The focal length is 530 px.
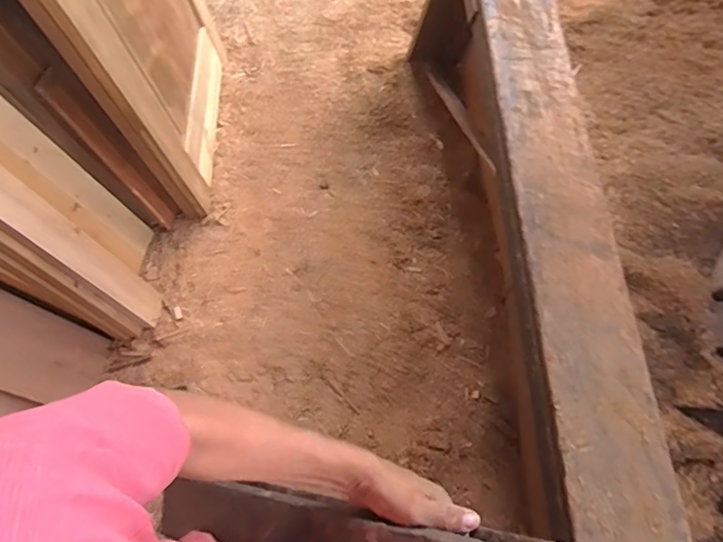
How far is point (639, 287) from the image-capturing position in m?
1.363

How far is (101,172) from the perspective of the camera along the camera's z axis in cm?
141.4

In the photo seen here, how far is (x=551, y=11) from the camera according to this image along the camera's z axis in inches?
49.99

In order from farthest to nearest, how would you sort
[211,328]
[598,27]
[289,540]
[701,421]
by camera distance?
[598,27] > [211,328] > [701,421] > [289,540]

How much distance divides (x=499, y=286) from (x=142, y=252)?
107.6 cm

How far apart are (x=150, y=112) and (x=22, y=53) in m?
0.314

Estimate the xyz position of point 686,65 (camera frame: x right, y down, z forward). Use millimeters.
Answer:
(894, -568, 1542)

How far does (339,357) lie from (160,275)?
0.593 metres

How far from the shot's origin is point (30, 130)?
1.196m

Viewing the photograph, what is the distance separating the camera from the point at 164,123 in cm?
143.9

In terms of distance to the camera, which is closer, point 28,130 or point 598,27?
point 28,130

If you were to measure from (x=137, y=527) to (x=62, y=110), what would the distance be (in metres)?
1.281

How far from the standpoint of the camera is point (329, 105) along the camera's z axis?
1945 mm

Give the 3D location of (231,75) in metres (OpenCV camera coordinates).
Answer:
(-0.487, -0.732, 1.958)

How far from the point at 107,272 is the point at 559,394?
1.068 m

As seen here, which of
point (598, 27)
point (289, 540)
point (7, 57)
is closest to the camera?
point (289, 540)

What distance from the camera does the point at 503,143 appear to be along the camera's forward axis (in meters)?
1.127

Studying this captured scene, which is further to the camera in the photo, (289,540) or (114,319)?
(114,319)

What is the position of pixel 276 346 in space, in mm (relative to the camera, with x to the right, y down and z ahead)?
(-242, 215, 1499)

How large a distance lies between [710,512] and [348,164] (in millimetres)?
1357

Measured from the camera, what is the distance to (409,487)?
0.534 metres

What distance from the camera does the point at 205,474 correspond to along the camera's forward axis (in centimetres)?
49.1

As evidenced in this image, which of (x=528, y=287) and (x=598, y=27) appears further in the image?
(x=598, y=27)
